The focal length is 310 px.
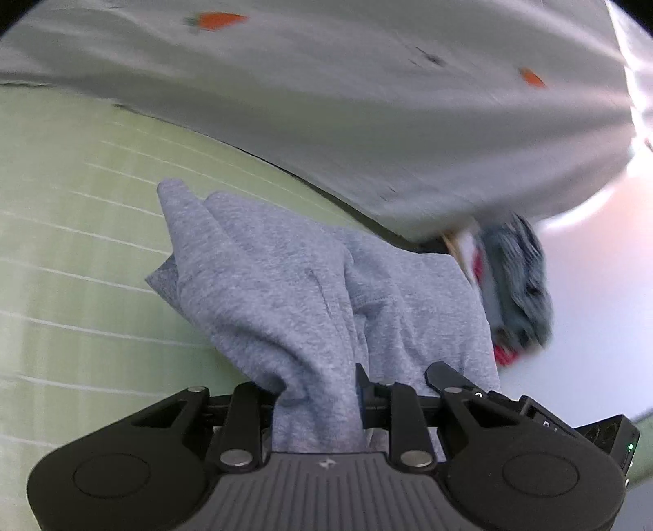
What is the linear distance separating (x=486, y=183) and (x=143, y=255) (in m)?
0.61

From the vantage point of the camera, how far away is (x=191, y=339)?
0.23 m

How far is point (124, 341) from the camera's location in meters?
0.19

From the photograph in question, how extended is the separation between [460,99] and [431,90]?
5.8 cm

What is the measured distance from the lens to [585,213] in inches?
24.30

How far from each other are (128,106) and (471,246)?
711mm

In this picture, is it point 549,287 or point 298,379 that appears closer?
point 298,379

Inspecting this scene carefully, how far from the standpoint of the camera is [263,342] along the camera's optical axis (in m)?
0.09

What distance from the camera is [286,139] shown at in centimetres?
44.4

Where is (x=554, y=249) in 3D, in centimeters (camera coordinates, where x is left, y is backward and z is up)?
(-63.9, -68.6, 11.1)

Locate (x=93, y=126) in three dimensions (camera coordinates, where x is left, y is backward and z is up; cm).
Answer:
(28.2, -25.1, 19.6)

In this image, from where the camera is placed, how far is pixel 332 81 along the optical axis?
1.180 feet

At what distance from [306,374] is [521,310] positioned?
572mm

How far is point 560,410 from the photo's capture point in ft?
1.92

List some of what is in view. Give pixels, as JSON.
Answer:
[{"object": "green checked bed", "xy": [61, 229]}]

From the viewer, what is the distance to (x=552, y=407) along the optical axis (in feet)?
1.99

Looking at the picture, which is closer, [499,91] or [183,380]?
[183,380]

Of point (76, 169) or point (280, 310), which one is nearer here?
point (280, 310)
